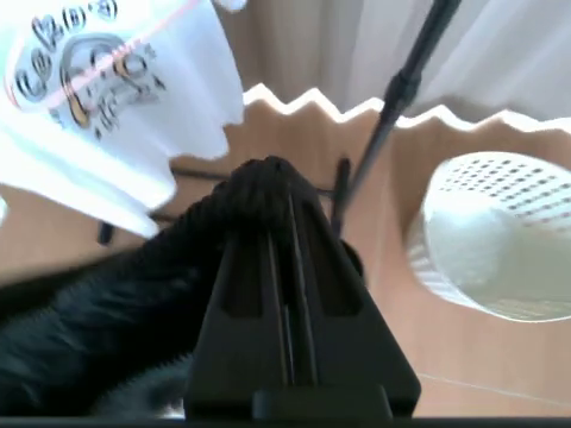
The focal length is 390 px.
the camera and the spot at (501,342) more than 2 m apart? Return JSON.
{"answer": false}
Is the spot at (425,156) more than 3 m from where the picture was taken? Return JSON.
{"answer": false}
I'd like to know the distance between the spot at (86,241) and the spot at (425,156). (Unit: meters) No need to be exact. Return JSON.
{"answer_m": 1.1}
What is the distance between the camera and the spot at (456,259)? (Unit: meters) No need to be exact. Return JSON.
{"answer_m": 1.2}
